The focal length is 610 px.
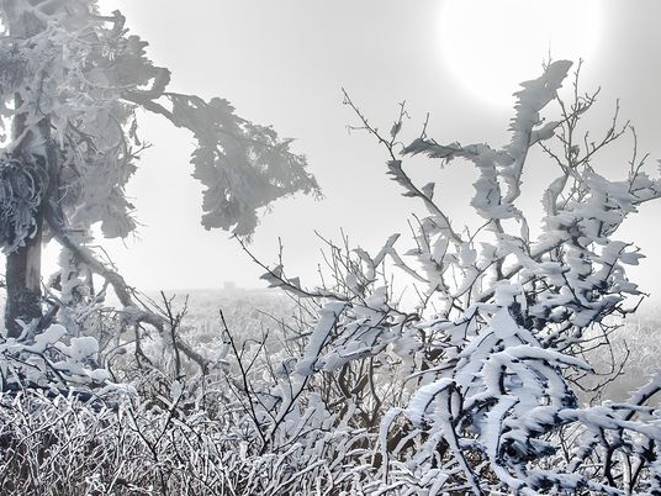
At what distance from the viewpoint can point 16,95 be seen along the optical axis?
8.06 m

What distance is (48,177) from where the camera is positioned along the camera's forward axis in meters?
8.02

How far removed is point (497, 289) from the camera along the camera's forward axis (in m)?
1.44

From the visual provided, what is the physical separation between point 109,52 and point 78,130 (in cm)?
169

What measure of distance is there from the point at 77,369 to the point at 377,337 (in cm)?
228

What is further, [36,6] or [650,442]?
[36,6]

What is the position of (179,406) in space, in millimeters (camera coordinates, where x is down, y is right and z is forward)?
(687, -641, 2765)

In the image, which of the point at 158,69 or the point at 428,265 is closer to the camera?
the point at 428,265

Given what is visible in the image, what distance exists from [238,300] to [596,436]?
2497 cm

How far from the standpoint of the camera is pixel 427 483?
4.37 ft

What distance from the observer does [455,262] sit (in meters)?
2.06

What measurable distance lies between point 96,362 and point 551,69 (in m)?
3.57

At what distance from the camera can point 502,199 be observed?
73.7 inches

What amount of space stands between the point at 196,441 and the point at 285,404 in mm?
472

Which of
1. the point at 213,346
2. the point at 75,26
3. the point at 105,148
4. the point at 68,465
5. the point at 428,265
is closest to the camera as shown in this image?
the point at 428,265

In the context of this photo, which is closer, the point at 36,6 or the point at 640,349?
the point at 36,6

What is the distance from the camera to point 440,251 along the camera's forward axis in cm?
205

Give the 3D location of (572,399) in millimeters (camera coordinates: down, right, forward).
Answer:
(314, 503, 1221)

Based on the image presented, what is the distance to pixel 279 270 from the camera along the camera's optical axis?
210 cm

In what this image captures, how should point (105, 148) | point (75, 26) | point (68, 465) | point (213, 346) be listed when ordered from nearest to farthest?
point (68, 465), point (75, 26), point (105, 148), point (213, 346)

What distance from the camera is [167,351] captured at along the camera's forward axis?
32.3 ft

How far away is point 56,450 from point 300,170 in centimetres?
723

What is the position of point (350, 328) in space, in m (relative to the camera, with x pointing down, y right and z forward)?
(0.24, 0.07, 1.86)
